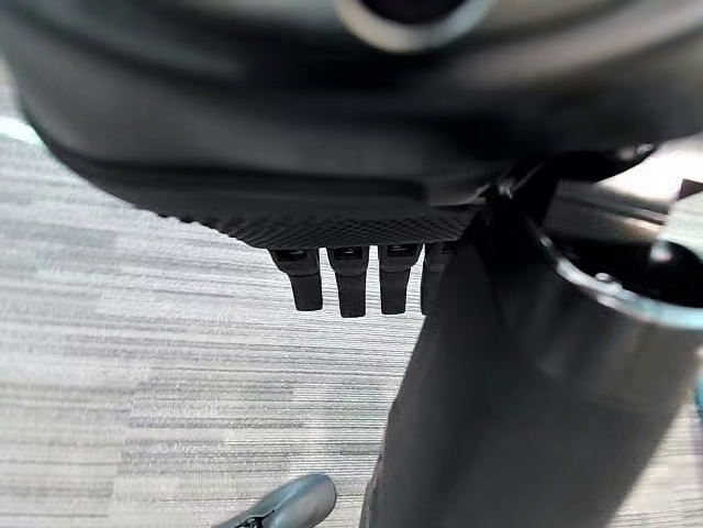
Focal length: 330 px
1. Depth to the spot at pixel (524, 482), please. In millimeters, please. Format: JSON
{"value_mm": 64}
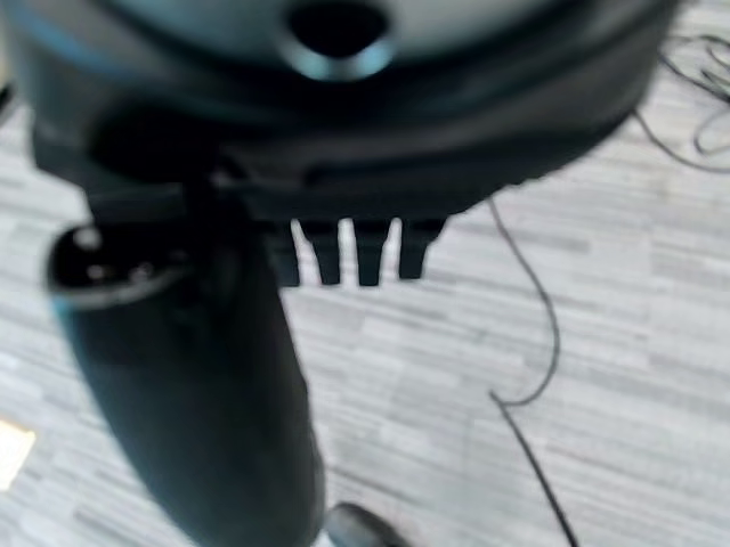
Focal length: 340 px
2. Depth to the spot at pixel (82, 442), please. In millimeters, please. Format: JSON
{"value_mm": 700}
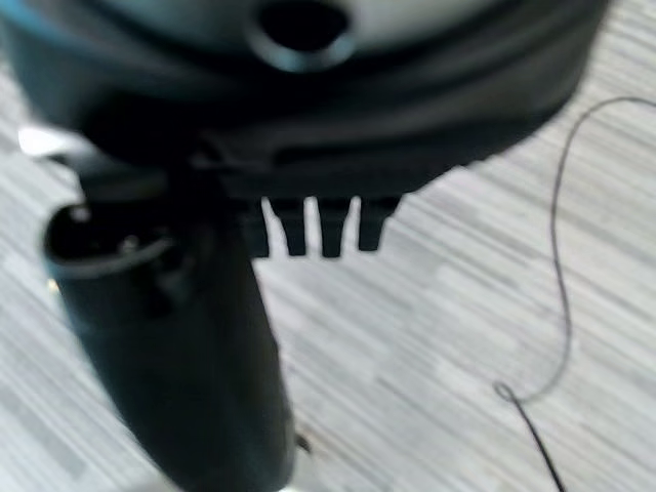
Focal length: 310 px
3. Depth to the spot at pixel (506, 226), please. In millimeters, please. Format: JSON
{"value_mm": 699}
